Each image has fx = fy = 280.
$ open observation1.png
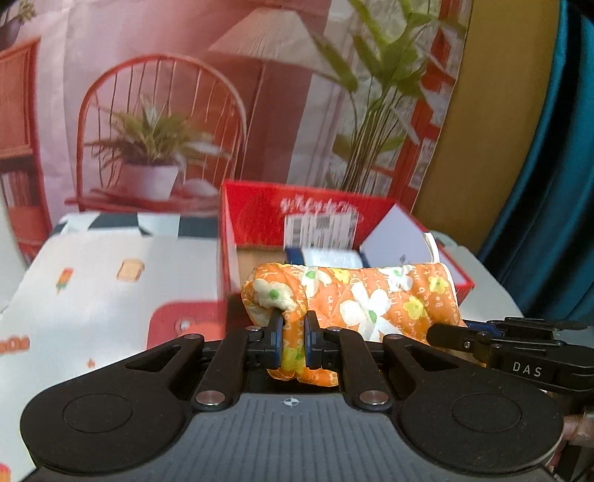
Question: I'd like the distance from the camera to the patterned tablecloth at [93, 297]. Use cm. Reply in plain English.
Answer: From the lens, the patterned tablecloth at [93, 297] is about 28.4 cm away.

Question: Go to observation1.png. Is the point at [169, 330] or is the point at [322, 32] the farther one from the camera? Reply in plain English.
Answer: Of the point at [169, 330] and the point at [322, 32], the one with the larger depth is the point at [322, 32].

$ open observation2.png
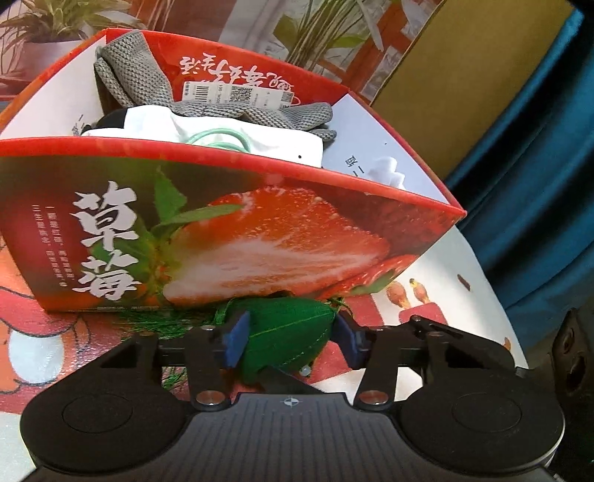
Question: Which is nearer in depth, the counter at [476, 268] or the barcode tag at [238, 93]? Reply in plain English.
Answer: Measured from the camera, the closer of the counter at [476, 268] and the barcode tag at [238, 93] is the barcode tag.

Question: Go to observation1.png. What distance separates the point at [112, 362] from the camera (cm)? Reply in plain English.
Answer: The point at [112, 362] sits 22.3 cm from the camera.

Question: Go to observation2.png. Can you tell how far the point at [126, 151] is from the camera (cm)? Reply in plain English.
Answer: From where the picture was taken, the point at [126, 151] is about 7.1 cm away.

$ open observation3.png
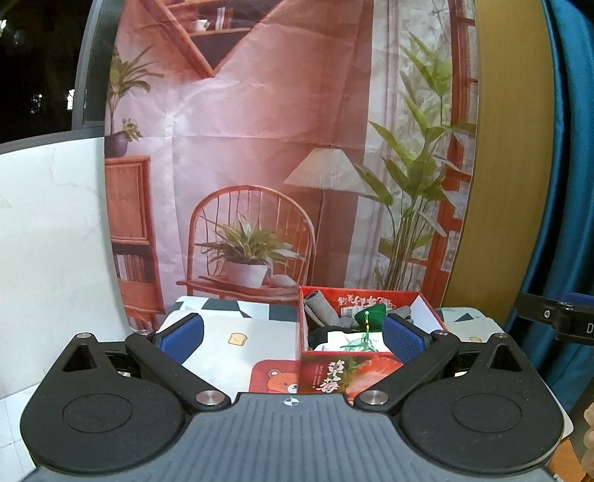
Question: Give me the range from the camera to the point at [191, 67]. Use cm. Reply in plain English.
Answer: The distance from the camera to the point at [191, 67] is 63.4 cm.

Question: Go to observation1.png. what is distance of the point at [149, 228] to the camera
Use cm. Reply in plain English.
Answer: In camera coordinates, the point at [149, 228] has a depth of 44.7 cm.

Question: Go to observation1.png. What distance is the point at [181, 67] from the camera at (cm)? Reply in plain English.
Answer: From the lens, the point at [181, 67] is about 42.9 cm away.

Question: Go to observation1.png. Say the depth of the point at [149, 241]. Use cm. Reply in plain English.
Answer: The scene depth at the point at [149, 241] is 41.3 cm.

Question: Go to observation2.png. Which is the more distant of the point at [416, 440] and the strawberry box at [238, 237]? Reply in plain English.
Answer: Comparing how far the point at [416, 440] and the strawberry box at [238, 237] are from the camera, the farther is the strawberry box at [238, 237].

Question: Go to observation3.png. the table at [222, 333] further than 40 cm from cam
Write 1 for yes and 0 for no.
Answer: 1

